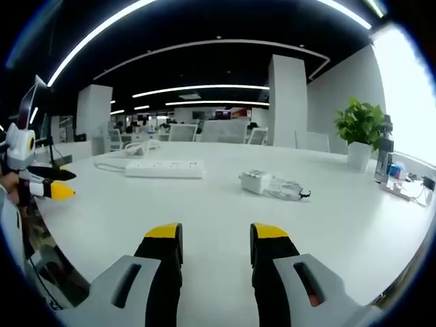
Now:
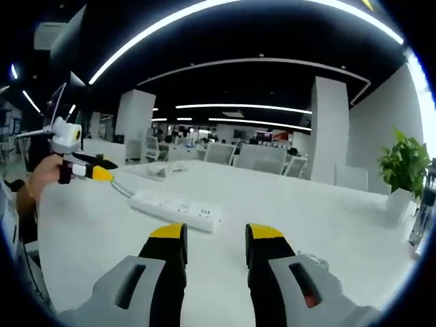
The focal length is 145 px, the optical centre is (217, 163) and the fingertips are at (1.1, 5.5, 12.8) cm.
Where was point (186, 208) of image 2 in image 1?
[176, 163]
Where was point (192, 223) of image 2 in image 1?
[184, 174]
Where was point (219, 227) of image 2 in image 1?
[207, 176]
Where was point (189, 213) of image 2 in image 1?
[180, 167]
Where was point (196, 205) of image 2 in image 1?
[184, 161]
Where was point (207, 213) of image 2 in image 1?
[195, 164]
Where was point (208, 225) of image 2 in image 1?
[198, 173]
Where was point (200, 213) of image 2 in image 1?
[189, 165]
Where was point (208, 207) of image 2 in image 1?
[194, 161]
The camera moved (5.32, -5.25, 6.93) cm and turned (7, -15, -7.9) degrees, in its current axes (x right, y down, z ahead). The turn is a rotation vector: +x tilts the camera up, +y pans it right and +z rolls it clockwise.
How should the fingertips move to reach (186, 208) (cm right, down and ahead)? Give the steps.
Match in image 1: (176, 163)
Lens distortion: too large to triangulate
Estimated depth ~ 27.4 cm
Right of the camera ~ -6.1 cm
Down from the camera ~ 8.9 cm
From the fingertips = (right, down, depth) - fingertips = (-6.1, 8.9, 27.4) - (1.1, 5.5, 12.8) = (-7.2, 3.4, 14.6) cm
Between the fingers? no
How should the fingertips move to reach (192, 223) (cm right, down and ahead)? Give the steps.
Match in image 1: (184, 174)
Lens distortion: too large to triangulate
Estimated depth ~ 24.8 cm
Right of the camera ~ -4.5 cm
Down from the camera ~ 11.0 cm
From the fingertips = (right, down, depth) - fingertips = (-4.5, 11.0, 24.8) - (1.1, 5.5, 12.8) = (-5.6, 5.5, 12.0) cm
Between the fingers? no
